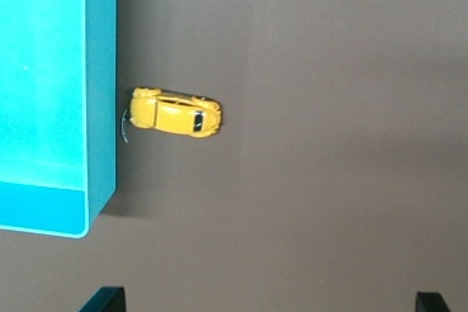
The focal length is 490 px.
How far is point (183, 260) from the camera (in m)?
0.657
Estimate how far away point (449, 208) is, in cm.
62.5
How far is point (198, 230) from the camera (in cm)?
64.4
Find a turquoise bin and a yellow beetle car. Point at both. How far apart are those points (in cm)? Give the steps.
Turquoise bin: at (3, 0), depth ~ 57.3 cm
Yellow beetle car: at (161, 109), depth ~ 56.7 cm
Gap in the image plane ~ 22.9 cm
Depth gap = 57.3 - 56.7 = 0.6 cm
Straight-line distance = sqrt(gap in the image plane**2 + depth gap**2) = sqrt(22.9**2 + 0.6**2) = 22.9 cm
